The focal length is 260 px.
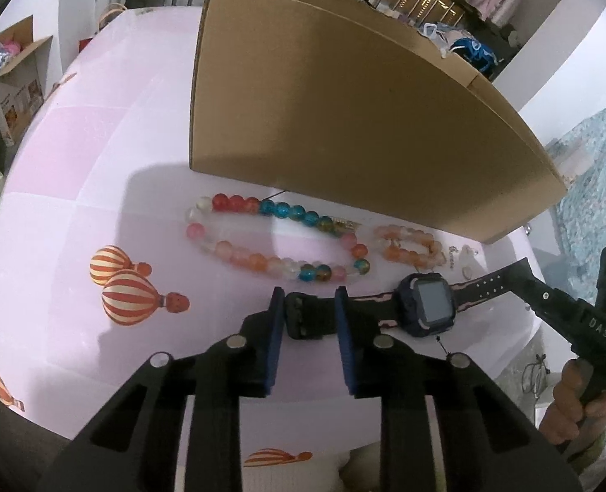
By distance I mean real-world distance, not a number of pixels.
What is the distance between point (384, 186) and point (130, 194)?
0.161m

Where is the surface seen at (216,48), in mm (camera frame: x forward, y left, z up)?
(76, 36, 80)

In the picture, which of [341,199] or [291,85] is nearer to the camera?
[291,85]

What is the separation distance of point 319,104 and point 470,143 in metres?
0.086

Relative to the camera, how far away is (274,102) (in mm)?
103

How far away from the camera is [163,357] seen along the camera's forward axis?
0.070 metres

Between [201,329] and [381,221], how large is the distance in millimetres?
143

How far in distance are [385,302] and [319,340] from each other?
0.148 ft

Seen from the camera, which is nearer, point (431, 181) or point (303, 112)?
point (303, 112)

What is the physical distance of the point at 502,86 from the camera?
83.9cm

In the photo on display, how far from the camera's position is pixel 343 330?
9.2cm

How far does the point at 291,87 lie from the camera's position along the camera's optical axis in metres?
0.095

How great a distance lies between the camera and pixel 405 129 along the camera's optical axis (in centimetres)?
11.0

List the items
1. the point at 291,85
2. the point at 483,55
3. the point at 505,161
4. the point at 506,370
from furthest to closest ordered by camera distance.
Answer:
the point at 483,55 > the point at 506,370 > the point at 505,161 > the point at 291,85

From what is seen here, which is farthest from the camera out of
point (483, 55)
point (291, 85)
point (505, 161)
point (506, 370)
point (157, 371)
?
point (483, 55)

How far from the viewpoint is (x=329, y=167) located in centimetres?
14.2

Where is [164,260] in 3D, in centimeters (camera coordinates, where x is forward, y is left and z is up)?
(12.0, 7.3, -0.8)

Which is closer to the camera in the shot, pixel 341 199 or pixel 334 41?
pixel 334 41

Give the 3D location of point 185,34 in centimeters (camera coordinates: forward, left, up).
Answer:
(23.3, 16.9, 29.1)

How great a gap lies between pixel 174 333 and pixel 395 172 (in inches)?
5.92

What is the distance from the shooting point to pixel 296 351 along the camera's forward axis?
0.124 metres

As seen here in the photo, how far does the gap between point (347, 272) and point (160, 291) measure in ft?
0.353

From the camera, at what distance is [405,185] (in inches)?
6.00
